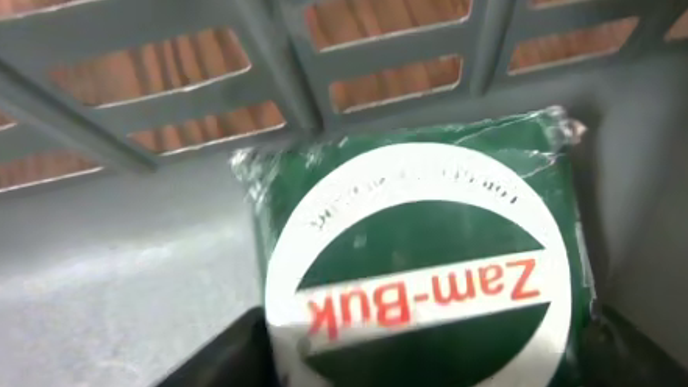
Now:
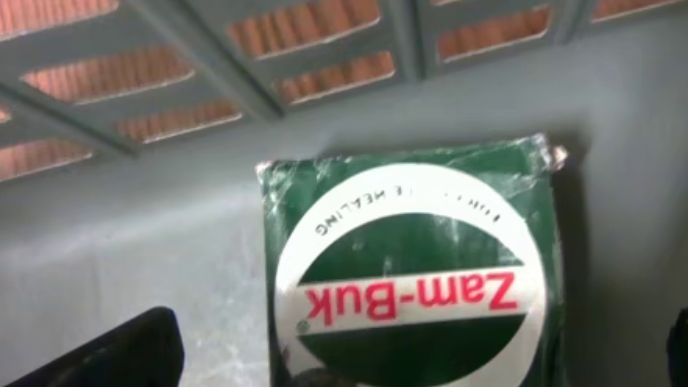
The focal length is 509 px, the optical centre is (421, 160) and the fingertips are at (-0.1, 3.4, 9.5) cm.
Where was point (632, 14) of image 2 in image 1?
[552, 67]
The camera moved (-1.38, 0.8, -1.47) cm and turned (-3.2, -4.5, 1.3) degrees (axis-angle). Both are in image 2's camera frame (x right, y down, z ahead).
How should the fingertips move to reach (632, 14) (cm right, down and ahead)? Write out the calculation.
Same point in image 1: (552, 67)
Lens distortion: small
Without the rotation = (552, 67) rotated by (3.2, 4.5, -1.3) degrees = (595, 31)
Parallax in x = 595 - 632 = -37 px
Pixels from centre = 595 - 421 = 174 px
Depth = (focal length · move right - pixels from centre · move ahead) / parallax = (509 · (-1.38) - 174 · (-1.47)) / (-37) = (-702.42 - (-255.78)) / (-37) = -446.64 / (-37) = 12.1 cm
Right of the camera = (x - centre x) · depth / focal length = (632 - 421) · 12.1 / 509 = 5.0 cm
Down from the camera = (y - centre y) · depth / focal length = (14 - 160) · 12.1 / 509 = -3.5 cm
Offset = (right, down, depth) - fingertips = (5.0, -3.5, 12.1) - (-0.1, 3.4, 9.5) = (5.1, -6.9, 2.6) cm
Between the fingers? no
